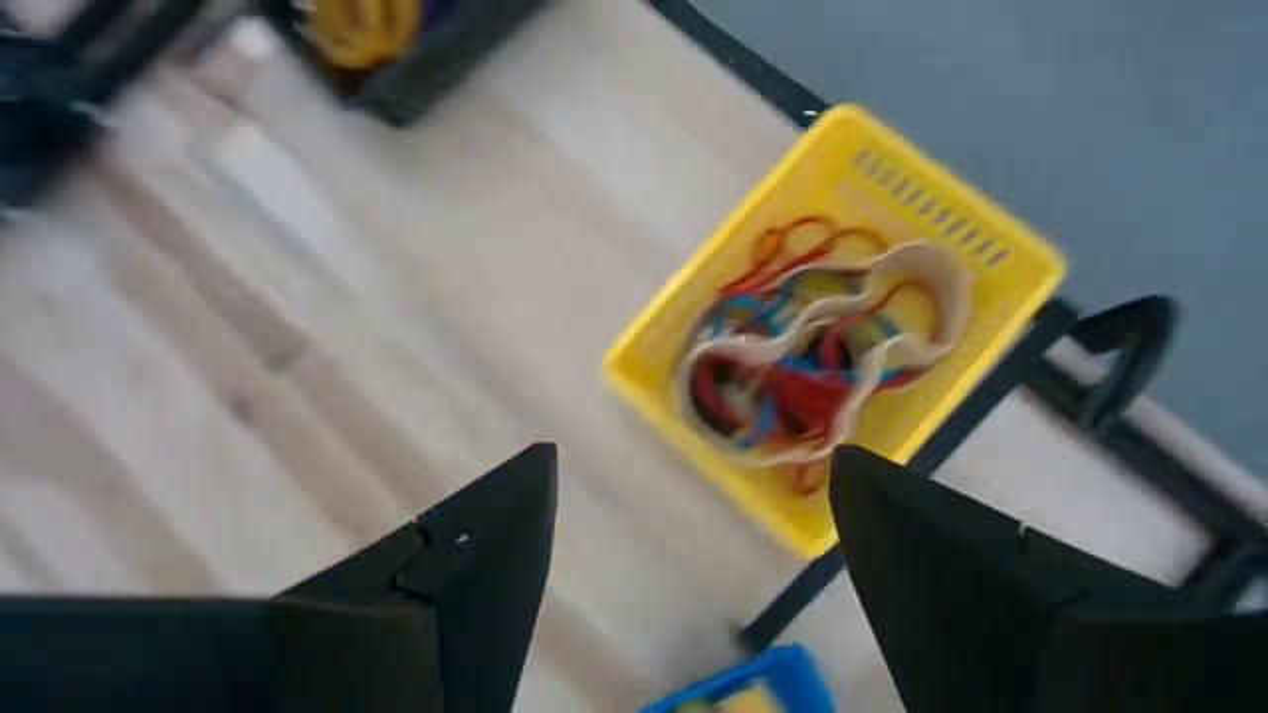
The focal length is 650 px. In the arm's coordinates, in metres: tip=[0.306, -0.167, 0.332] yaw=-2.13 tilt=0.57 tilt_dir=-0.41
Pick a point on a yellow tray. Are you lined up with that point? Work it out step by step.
Yellow tray: at (856, 177)
Going straight down, the gripper lands at: (697, 485)
Offset right in the image ≈ 0.072 m
Offset up in the image ≈ 0.130 m
Image right, in the arm's axes = (cos(yaw), sin(yaw)) = (cos(-2.13), sin(-2.13)) = (-0.531, -0.848)
Image up, in the arm's axes = (-sin(yaw), cos(yaw)) = (0.848, -0.531)
Move = offset right · image right + offset up · image up = 0.072 · (-0.531, -0.848) + 0.130 · (0.848, -0.531) = (0.072, -0.130) m
Goal = tip + move = (0.306, -0.167) + (0.072, -0.130) = (0.378, -0.297) m
Length of the move = √(0.072² + (-0.130)²) = 0.149 m
Lined up (within 0.02 m)? 0.149 ≥ 0.02, so no
